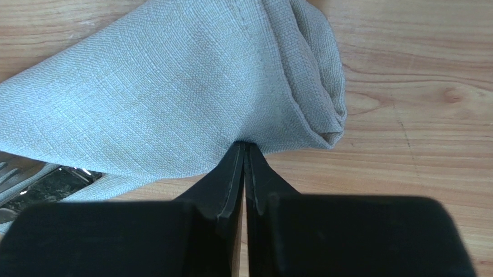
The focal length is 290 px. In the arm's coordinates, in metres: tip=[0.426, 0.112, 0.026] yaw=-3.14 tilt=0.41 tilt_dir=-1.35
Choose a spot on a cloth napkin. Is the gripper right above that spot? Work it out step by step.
Cloth napkin: pixel (210, 71)
Where the gripper would land: (244, 139)
Gap right in the image ≈ -0.014 m
Gap up in the image ≈ 0.041 m
Image right, in the arm's axes = (cos(yaw), sin(yaw)) = (cos(-3.14), sin(-3.14)) = (-1.000, -0.002)
Image up, in the arm's axes = (-sin(yaw), cos(yaw)) = (0.002, -1.000)
Move = gap right × image right + gap up × image up = -0.014 × (-1.000, -0.002) + 0.041 × (0.002, -1.000) = (0.014, -0.041) m
New position = tip + move = (0.426, 0.112) + (0.014, -0.041) = (0.440, 0.071) m
Distance to move = √(0.014² + (-0.041)²) = 0.043 m
Lined up (within 0.02 m)? 0.043 ≥ 0.02, so no
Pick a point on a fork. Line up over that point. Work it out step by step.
Fork: pixel (27, 166)
Where the gripper would land: (244, 139)
Gap right in the image ≈ -0.126 m
Gap up in the image ≈ -0.019 m
Image right, in the arm's axes = (cos(yaw), sin(yaw)) = (cos(-3.14), sin(-3.14)) = (-1.000, -0.002)
Image up, in the arm's axes = (-sin(yaw), cos(yaw)) = (0.002, -1.000)
Move = gap right × image right + gap up × image up = -0.126 × (-1.000, -0.002) + (-0.019) × (0.002, -1.000) = (0.126, 0.019) m
New position = tip + move = (0.426, 0.112) + (0.126, 0.019) = (0.552, 0.131) m
Distance to move = √(0.126² + 0.019²) = 0.127 m
Already lined up (within 0.02 m)? 0.127 ≥ 0.02, so no
